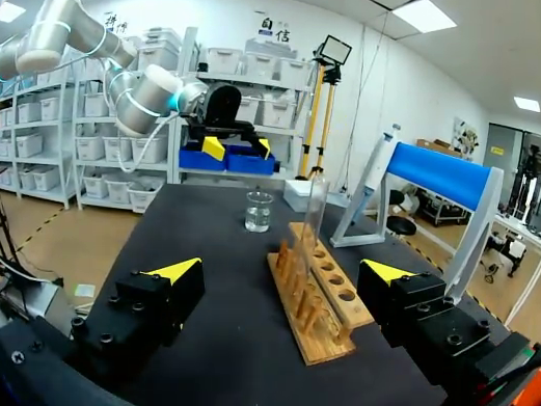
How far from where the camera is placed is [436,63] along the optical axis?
229.6cm

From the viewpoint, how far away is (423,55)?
2.248 metres

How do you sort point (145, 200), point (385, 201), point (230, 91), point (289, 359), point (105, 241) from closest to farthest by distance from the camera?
point (289, 359) → point (230, 91) → point (385, 201) → point (105, 241) → point (145, 200)

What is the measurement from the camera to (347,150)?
262.8 centimetres

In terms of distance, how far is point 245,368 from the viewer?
0.207 metres

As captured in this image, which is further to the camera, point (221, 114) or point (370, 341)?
point (221, 114)

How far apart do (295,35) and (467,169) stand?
2.559 meters

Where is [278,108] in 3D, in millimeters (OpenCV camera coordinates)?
(64, -793, 1725)

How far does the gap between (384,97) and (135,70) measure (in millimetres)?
3027

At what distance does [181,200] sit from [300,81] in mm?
1623

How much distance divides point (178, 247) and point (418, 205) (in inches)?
130.13

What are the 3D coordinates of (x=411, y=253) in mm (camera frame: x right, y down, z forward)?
(367, 142, 479)

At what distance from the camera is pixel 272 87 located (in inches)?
76.66

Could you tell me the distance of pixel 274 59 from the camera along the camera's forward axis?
5.349ft

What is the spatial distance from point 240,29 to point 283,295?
2575 millimetres

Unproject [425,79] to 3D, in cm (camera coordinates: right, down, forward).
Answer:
(249.3, -195.3, 245.9)

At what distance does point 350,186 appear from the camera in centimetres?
285.1

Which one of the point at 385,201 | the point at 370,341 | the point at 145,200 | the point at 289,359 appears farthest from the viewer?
the point at 145,200

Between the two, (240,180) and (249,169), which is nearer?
(249,169)

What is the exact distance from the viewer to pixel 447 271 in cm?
22.4

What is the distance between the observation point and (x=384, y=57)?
2.243 meters

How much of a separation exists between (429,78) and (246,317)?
159.97 inches
